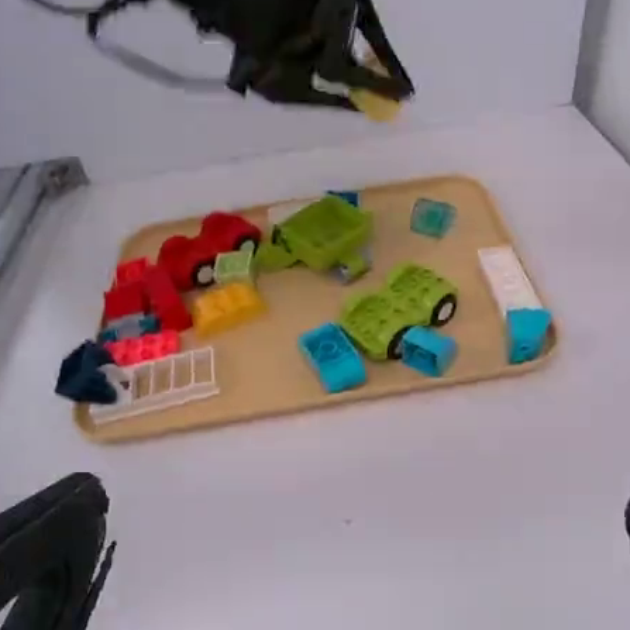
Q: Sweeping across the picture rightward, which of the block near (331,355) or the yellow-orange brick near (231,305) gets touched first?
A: the yellow-orange brick
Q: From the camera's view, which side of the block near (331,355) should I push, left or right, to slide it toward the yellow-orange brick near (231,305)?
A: right
